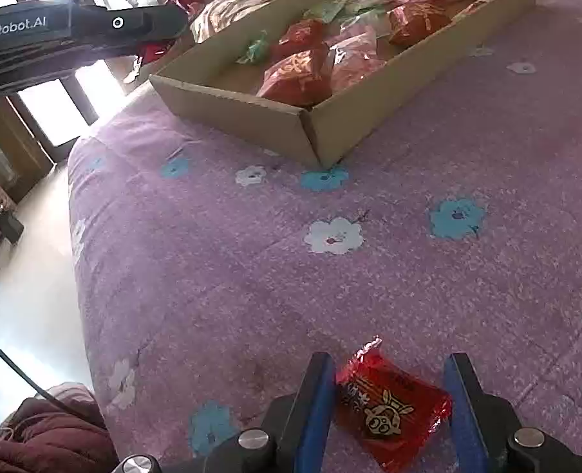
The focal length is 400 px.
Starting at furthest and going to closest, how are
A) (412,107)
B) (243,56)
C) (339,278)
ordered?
(243,56) > (412,107) > (339,278)

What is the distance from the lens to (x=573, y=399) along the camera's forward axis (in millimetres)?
92

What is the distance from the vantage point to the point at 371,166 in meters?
0.19

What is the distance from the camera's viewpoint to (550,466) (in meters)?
0.05

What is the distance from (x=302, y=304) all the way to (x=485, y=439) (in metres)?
0.09

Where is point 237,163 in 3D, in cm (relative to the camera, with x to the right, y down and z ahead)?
(-3.2, -4.3, 23.1)

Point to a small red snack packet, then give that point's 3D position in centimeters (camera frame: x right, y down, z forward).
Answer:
[393, 408], at (2.8, 5.0, 10.5)

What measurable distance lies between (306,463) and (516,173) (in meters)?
0.15

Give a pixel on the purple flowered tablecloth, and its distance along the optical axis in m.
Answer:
(567, 205), 0.137 m

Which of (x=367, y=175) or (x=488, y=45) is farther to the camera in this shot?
(x=488, y=45)

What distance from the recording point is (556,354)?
0.10 m

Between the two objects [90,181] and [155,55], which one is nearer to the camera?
[155,55]

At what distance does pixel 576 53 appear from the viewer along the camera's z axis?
0.681 feet

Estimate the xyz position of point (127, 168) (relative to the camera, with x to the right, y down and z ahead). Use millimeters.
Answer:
(-124, -51, 276)

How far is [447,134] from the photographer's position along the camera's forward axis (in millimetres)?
190

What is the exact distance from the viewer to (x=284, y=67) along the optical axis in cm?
25.4

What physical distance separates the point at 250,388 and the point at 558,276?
0.12 meters

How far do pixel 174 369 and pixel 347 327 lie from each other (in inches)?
2.88

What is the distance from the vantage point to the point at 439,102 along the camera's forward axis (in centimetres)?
21.1
